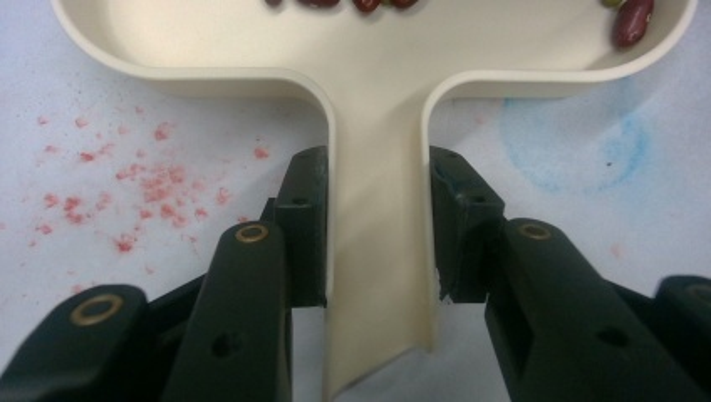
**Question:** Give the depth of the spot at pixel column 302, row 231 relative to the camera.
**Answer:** 0.075 m.

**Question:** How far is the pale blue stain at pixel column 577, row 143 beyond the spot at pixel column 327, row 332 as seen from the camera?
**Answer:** 0.020 m.

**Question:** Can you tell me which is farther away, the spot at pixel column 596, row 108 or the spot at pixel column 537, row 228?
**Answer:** The spot at pixel column 596, row 108.

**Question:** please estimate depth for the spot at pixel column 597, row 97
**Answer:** 0.115 m.

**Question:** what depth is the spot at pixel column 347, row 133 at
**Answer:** 0.107 m.

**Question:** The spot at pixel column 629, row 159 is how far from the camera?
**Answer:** 0.113 m.

